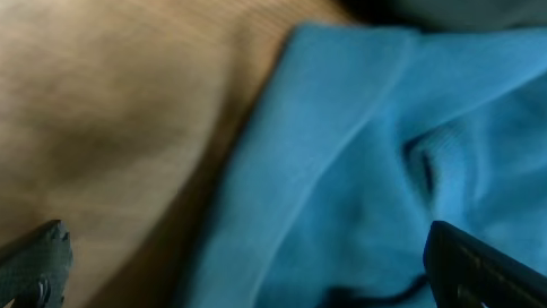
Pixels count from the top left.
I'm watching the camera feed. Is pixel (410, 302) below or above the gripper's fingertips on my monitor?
In the photo, pixel (410, 302) is below the gripper's fingertips.
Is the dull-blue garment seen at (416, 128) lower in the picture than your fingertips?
No.
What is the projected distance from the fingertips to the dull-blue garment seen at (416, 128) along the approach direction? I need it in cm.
It's 4.7 centimetres.
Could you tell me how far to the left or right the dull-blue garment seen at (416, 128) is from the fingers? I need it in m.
Something like 0.062 metres right.
